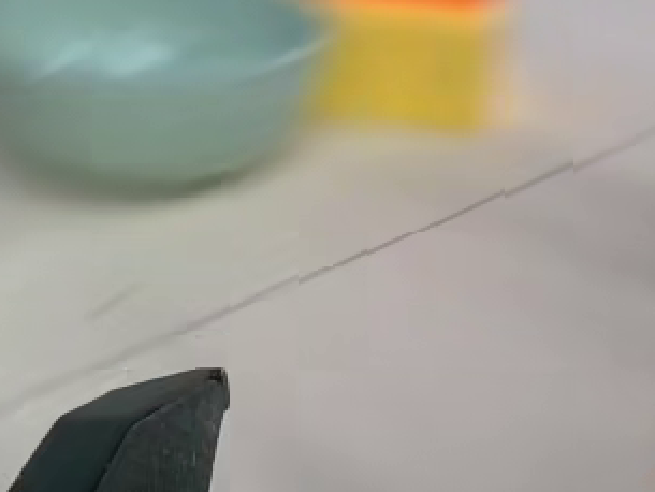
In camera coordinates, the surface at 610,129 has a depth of 15.7 in.
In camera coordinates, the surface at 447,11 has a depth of 14.3 in.
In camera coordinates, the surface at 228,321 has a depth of 10.1 in.
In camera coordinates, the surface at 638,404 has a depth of 9.0 in.
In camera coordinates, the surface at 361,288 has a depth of 10.7 in.
